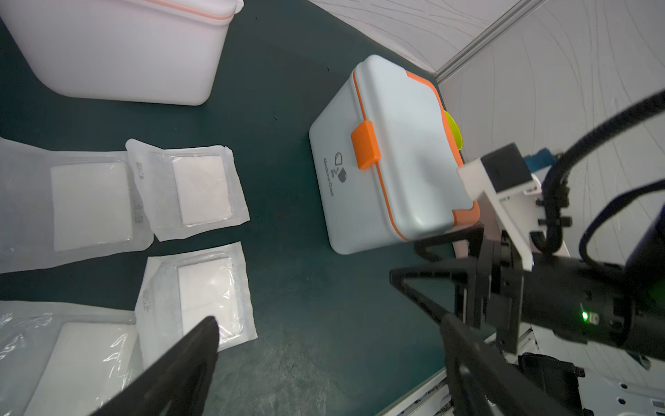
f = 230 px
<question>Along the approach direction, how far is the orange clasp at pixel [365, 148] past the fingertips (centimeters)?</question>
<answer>around 20 cm</answer>
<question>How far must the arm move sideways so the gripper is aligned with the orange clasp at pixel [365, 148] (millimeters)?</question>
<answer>42 mm to the right</answer>
